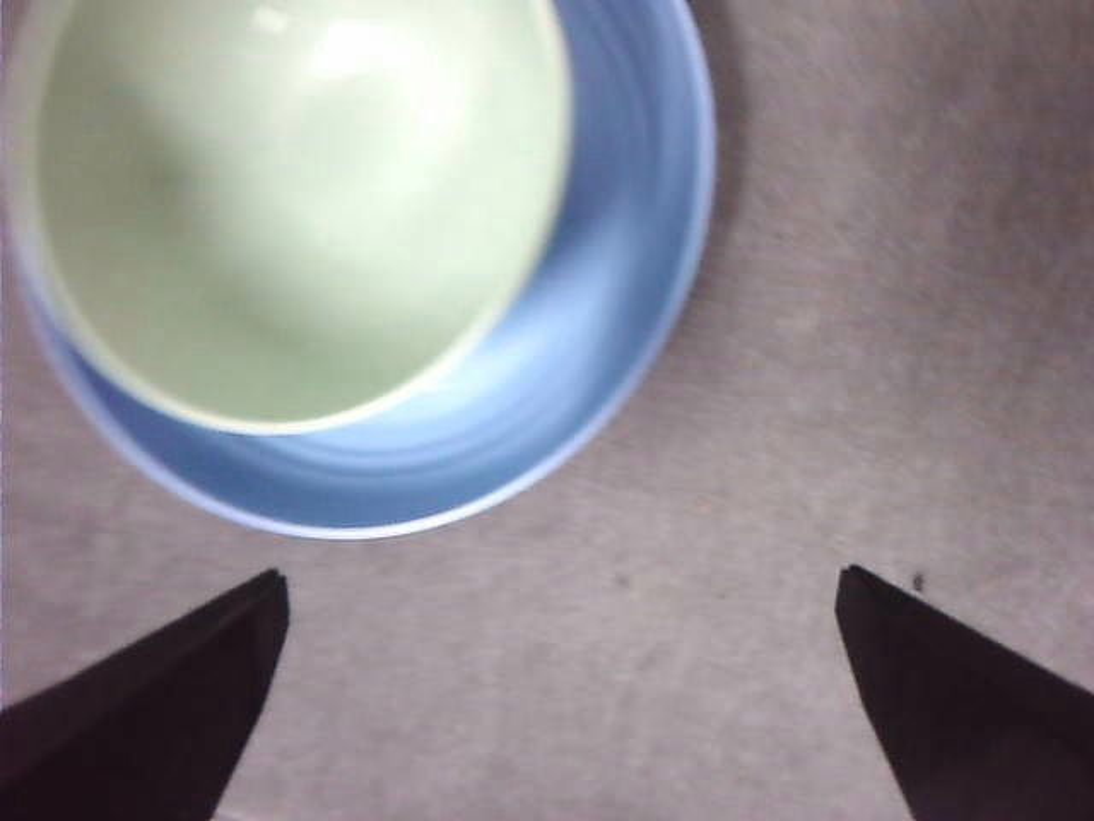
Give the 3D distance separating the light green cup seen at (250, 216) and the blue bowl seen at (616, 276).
11.7 cm
